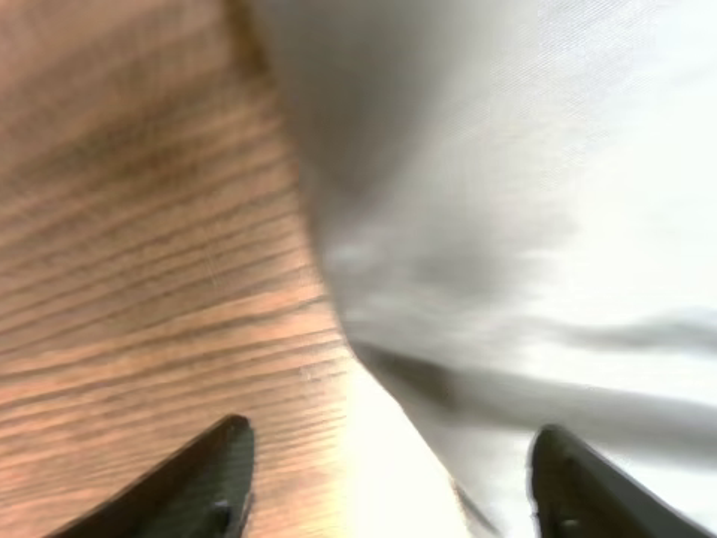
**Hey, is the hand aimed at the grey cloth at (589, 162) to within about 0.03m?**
No.

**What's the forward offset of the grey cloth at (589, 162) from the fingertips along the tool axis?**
Roughly 7.4cm.

